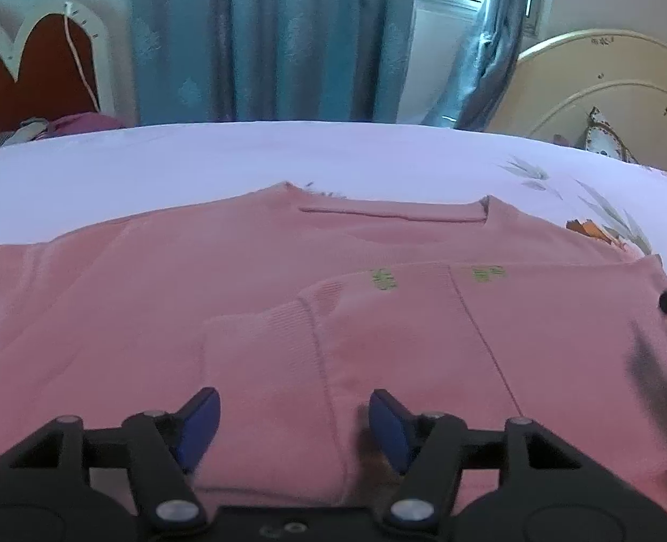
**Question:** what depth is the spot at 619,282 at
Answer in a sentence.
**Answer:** The distance from the camera to the spot at 619,282 is 277 mm.

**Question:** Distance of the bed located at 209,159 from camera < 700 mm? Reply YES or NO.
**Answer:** YES.

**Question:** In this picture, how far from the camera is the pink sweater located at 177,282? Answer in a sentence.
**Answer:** In this image, the depth of the pink sweater located at 177,282 is roughly 222 mm.

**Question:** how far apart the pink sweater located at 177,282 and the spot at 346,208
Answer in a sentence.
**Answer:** Taking depth into account, the pink sweater located at 177,282 and the spot at 346,208 are 149 mm apart.

